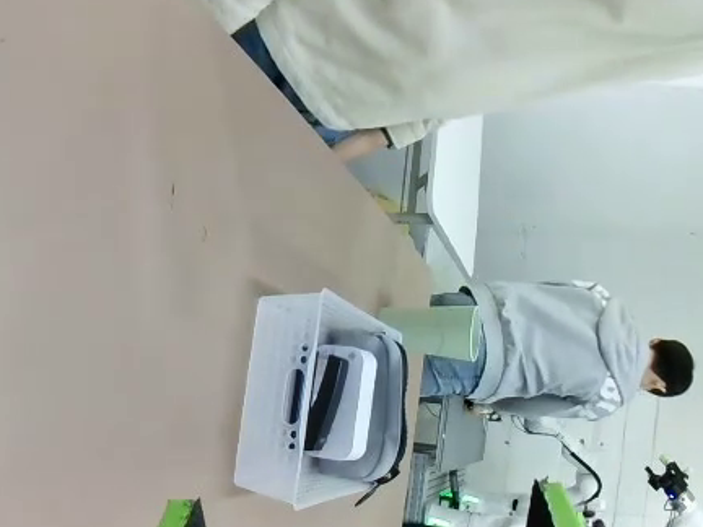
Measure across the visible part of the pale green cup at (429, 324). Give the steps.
True size: about 7.3 cm
Edge pixels: (429, 308), (429, 353)
Apparent size = 353 - 308 = 45 px
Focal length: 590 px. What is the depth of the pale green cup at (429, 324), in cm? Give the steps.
Distance = focal length * true size / apparent size = 590 * 7.3 / 45 = 95.7 cm
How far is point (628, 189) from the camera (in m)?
3.169
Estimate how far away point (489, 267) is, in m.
3.942
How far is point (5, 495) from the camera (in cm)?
31.9
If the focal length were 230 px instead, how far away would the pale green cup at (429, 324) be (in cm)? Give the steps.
Distance = focal length * true size / apparent size = 230 * 7.3 / 45 = 37.3 cm
